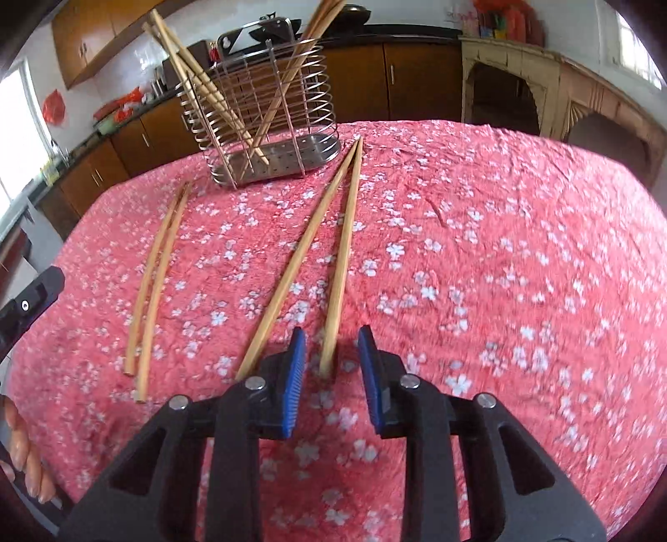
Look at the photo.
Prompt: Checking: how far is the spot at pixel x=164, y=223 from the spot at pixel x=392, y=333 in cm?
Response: ~24.3 cm

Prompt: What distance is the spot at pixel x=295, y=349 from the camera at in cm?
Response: ~9.9 cm

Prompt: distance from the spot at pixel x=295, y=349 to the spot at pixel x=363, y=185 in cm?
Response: ~15.9 cm

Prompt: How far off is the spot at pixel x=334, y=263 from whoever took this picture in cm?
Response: ~16.0 cm

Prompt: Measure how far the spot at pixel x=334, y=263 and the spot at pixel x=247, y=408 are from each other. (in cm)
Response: ~10.9 cm

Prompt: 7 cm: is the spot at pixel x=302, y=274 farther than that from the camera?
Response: Yep

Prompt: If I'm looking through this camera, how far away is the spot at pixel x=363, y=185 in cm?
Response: ~21.1 cm

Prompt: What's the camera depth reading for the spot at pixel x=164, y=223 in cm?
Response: ~22.3 cm

